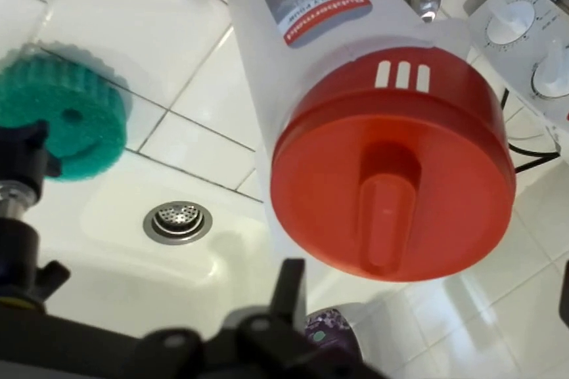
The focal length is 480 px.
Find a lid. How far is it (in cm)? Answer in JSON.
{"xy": [393, 170], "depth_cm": 20.7}
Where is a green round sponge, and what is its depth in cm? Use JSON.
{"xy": [45, 88], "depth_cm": 35.3}
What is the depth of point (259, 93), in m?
0.275
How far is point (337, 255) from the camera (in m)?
0.262
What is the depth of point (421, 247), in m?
0.251
